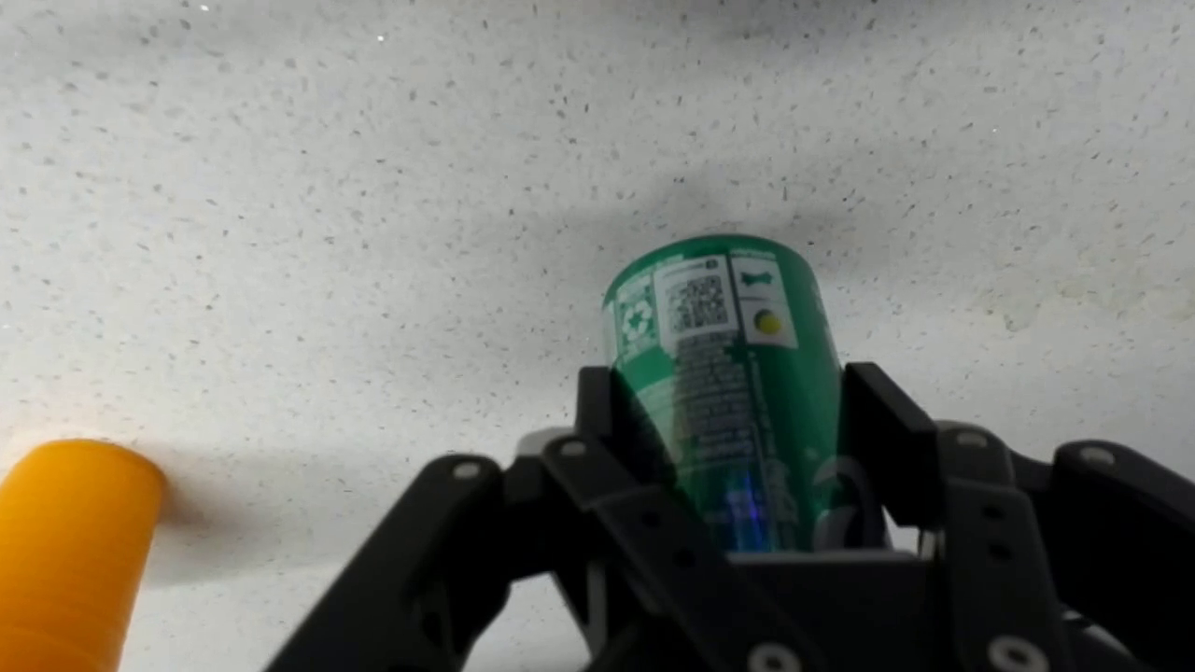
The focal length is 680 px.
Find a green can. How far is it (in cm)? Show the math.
Pixel: (728, 364)
Edge pixels: (642, 423), (840, 368)
Size in the image = sqrt((840 - 642)^2 + (423 - 368)^2) = 205 px
True size ≈ 4.6 cm
Depth = focal length * true size / size in the image = 680 * 4.6 / 205 = 15.3 cm
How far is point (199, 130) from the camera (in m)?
0.210
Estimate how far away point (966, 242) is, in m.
0.273
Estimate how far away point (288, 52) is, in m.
0.198
